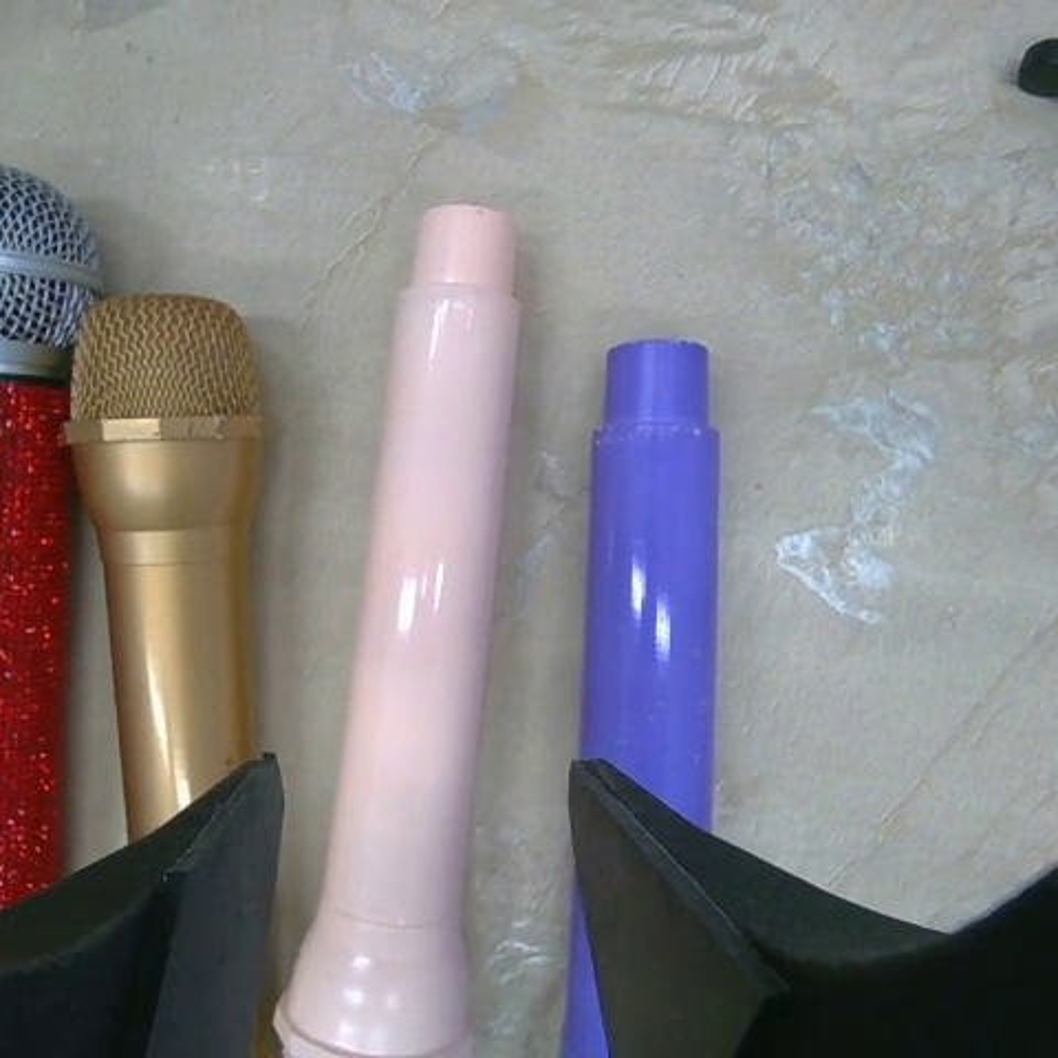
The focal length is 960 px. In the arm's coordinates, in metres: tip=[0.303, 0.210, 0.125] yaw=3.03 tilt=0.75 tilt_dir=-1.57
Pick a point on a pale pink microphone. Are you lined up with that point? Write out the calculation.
Pale pink microphone: pixel (373, 1001)
Going straight down, the gripper lands at: (462, 693)
Gap right in the picture ≈ -0.020 m
Gap up in the picture ≈ -0.071 m
Picture right, in the arm's axes = (cos(yaw), sin(yaw)) = (cos(3.03), sin(3.03)) = (-0.994, 0.111)
Picture up, in the arm's axes = (-sin(yaw), cos(yaw)) = (-0.111, -0.994)
Move = gap right × picture right + gap up × picture up = -0.020 × (-0.994, 0.111) + (-0.071) × (-0.111, -0.994) = (0.028, 0.068) m
New position = tip + move = (0.303, 0.210) + (0.028, 0.068) = (0.331, 0.278) m
Length of the move = √(0.028² + 0.068²) = 0.074 m
Lined up (within 0.02 m)? 0.074 ≥ 0.02, so no
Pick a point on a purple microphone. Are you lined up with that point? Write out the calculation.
Purple microphone: pixel (646, 710)
Going straight down, the gripper lands at: (462, 693)
Gap right in the picture ≈ 0.044 m
Gap up in the picture ≈ -0.003 m
Picture right, in the arm's axes = (cos(yaw), sin(yaw)) = (cos(3.03), sin(3.03)) = (-0.994, 0.111)
Picture up, in the arm's axes = (-sin(yaw), cos(yaw)) = (-0.111, -0.994)
Move = gap right × picture right + gap up × picture up = 0.044 × (-0.994, 0.111) + (-0.003) × (-0.111, -0.994) = (-0.043, 0.008) m
New position = tip + move = (0.303, 0.210) + (-0.043, 0.008) = (0.260, 0.218) m
Length of the move = √((-0.043)² + 0.008²) = 0.044 m
Lined up (within 0.02 m)? 0.044 ≥ 0.02, so no
